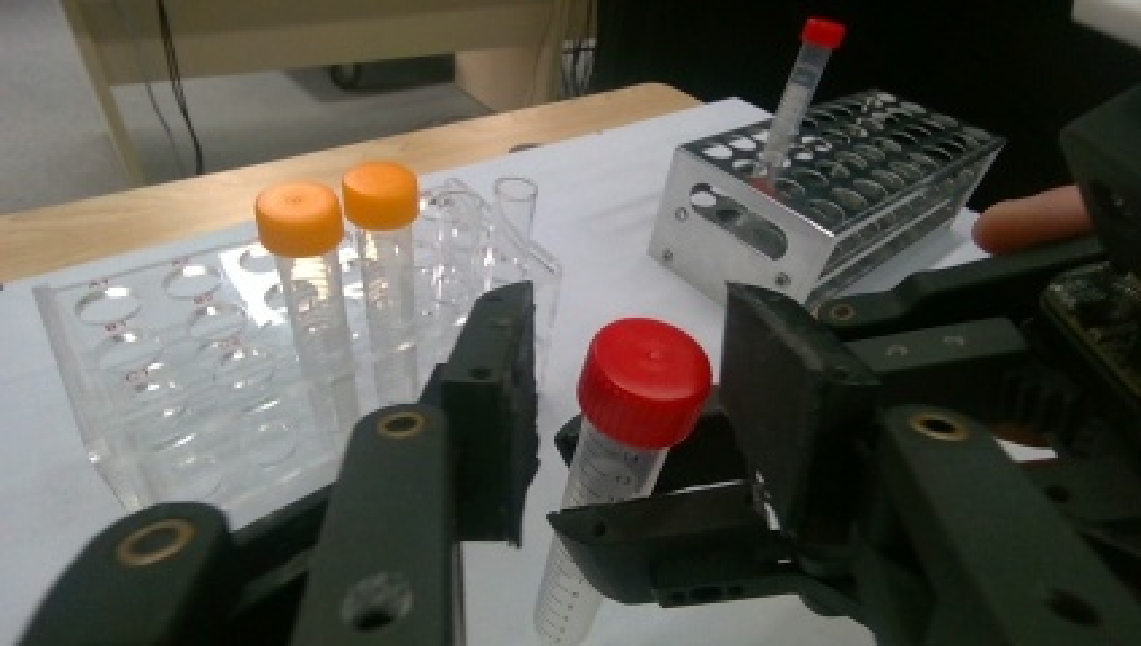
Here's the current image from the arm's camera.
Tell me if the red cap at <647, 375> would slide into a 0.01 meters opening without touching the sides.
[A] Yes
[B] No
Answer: [B] No
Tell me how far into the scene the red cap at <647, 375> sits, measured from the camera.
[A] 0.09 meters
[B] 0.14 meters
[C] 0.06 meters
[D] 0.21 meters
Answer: [A] 0.09 meters
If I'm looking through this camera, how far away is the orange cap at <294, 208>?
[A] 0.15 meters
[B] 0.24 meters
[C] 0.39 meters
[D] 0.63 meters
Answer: [A] 0.15 meters
